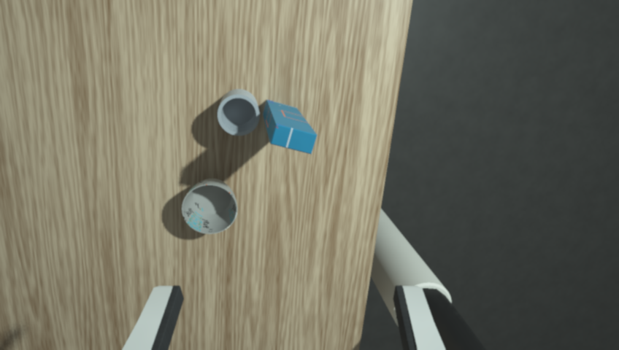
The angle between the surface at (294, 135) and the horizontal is 0°.
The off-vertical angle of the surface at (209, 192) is 90°.
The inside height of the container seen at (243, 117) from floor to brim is 4.5 centimetres.
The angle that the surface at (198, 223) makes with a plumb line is 8°.
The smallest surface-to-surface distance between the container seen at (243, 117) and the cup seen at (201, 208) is 6.2 centimetres.
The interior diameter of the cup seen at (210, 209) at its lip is 6.0 centimetres.
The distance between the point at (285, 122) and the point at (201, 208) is 20.1 centimetres.
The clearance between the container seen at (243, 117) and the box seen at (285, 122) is 0.6 centimetres.
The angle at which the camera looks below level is 69°.
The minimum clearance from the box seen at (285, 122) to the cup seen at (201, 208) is 8.9 centimetres.
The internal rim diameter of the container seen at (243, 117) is 3.7 centimetres.
